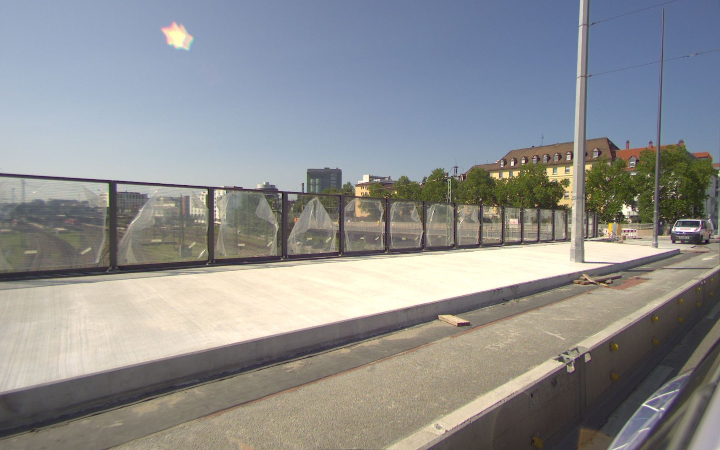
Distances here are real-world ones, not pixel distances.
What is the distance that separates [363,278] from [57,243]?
594cm

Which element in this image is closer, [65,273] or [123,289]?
[123,289]

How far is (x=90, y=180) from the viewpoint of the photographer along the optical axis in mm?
7449

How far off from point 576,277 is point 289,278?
7.61 meters

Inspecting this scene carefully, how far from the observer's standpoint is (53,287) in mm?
6037

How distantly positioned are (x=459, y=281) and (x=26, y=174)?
8521mm

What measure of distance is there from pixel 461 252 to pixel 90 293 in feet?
35.8

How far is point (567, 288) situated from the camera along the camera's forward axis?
882 centimetres

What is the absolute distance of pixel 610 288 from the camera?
843 cm

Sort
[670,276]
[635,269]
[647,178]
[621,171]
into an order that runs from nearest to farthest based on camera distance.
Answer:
[670,276], [635,269], [647,178], [621,171]

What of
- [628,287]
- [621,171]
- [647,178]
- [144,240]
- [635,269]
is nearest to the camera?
[144,240]

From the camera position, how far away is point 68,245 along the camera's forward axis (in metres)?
7.22

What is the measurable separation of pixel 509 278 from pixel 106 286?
26.1 ft

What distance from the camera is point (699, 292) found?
19.5 feet

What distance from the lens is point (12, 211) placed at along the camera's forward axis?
22.2 feet

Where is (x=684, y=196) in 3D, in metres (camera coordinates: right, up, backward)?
(63.03, 4.46, -71.13)

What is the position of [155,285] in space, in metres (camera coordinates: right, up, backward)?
(-3.44, -1.08, -6.41)

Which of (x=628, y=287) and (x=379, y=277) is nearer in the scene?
(x=379, y=277)

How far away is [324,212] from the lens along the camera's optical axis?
11.1m

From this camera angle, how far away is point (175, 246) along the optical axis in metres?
8.48

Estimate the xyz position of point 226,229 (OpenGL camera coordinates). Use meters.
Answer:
(-3.19, -0.20, -9.22)

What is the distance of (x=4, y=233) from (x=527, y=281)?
33.5 feet

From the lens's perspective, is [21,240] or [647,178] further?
[647,178]
